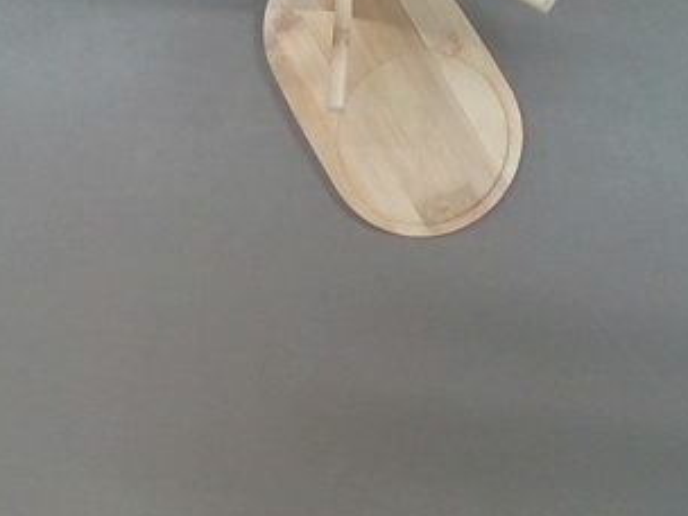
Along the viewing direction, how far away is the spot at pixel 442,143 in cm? approx. 62.1 cm
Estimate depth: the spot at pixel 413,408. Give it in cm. approx. 65.0 cm
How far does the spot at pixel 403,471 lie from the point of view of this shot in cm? approx. 65.5 cm
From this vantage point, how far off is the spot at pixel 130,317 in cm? approx. 62.1 cm
